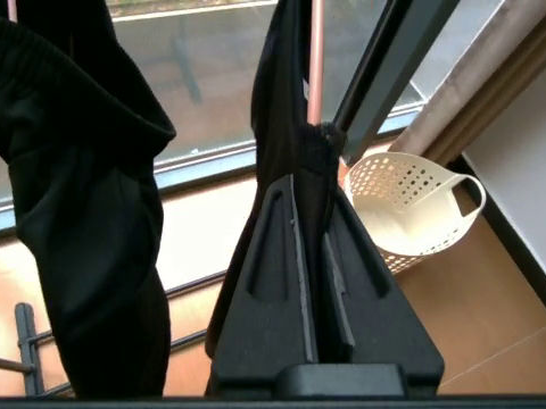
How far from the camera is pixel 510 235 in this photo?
133.9 centimetres

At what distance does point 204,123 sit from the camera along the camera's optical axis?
118.2 centimetres

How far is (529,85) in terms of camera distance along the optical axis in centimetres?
111.9

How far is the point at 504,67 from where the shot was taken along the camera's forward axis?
91.9cm

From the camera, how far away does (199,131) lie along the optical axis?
121.3 centimetres

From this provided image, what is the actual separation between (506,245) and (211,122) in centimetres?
117.2

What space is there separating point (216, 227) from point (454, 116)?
2.786 ft

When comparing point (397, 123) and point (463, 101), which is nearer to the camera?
point (463, 101)

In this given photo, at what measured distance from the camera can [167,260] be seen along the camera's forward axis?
1.248 m

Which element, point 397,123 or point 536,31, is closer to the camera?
point 536,31

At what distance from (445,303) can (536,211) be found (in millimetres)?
434

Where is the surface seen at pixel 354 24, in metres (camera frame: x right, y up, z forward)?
(0.211, 0.469, 0.950)

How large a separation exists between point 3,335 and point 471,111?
152.4cm

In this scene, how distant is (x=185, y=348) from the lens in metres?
1.128

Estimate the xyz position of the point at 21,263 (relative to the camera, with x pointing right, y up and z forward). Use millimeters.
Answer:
(-817, -190, 1189)

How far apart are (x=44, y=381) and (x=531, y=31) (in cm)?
156.3

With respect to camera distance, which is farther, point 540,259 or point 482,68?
point 540,259

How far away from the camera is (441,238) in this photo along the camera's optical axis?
3.671ft

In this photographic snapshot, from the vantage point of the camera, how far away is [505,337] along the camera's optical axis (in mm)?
1258

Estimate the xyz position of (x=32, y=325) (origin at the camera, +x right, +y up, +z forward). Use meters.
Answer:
(-0.713, -0.360, 1.086)

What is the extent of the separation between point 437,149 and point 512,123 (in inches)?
10.39
